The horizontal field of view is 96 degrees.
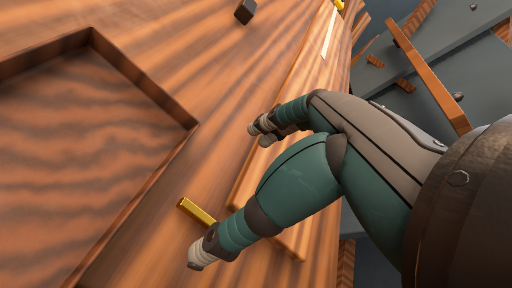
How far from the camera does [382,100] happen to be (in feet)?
5.557

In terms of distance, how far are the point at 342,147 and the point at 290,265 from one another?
1.465 ft

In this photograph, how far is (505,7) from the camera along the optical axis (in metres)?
1.311

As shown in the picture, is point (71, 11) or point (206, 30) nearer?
point (71, 11)

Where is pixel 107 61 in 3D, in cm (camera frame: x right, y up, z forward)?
(-22.3, 12.4, 34.6)

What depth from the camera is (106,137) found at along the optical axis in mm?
308

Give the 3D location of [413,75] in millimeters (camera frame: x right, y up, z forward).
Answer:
(1120, 487, 1637)

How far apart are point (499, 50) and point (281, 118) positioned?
1.791 meters

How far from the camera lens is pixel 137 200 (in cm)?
27.2

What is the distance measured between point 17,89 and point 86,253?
0.202 metres

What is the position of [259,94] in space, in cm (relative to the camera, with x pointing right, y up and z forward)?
(0.9, 12.8, 59.4)

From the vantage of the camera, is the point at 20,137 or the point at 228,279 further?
the point at 228,279

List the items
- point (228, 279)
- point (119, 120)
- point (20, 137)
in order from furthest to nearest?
point (228, 279)
point (119, 120)
point (20, 137)

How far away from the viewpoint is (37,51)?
0.866 ft

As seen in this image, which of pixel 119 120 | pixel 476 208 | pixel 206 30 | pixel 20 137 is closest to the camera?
pixel 476 208

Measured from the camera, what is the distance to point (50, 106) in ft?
0.912

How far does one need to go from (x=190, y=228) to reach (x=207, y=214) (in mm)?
31

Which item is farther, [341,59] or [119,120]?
[341,59]

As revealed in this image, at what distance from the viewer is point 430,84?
3.519 ft

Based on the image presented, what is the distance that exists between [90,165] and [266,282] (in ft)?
1.081

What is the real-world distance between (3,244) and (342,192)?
308mm

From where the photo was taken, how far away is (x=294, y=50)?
2.791 ft

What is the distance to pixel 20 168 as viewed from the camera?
0.790ft
